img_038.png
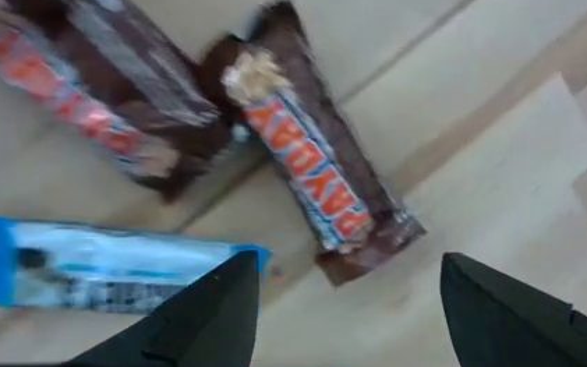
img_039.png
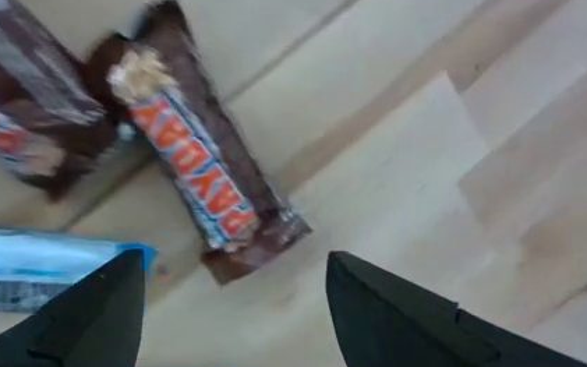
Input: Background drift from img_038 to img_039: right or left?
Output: left
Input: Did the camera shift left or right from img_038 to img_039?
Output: right
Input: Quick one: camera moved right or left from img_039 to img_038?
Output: left
